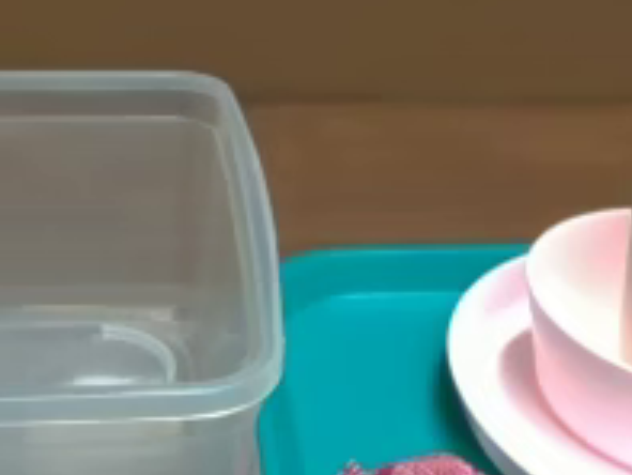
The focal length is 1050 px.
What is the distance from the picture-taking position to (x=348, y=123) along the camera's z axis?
0.615 meters

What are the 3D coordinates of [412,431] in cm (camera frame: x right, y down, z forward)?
(3.3, 6.9, 37.3)

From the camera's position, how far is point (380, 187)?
1.802 ft

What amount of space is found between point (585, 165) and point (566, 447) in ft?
0.884

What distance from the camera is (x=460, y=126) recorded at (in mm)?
618

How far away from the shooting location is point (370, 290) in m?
0.448

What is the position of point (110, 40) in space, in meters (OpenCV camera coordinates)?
(-0.122, -0.117, 0.610)

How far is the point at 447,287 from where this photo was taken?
454 millimetres

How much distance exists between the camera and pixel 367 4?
24.17 inches

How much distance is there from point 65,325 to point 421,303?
14.9 cm

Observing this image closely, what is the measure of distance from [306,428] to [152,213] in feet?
0.323

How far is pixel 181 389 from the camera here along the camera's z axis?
0.225 metres

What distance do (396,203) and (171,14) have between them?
183 millimetres

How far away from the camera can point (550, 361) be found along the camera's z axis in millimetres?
356

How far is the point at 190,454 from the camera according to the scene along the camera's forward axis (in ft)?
0.803

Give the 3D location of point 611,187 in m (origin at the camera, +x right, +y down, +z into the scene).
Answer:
(0.154, -0.026, 0.565)
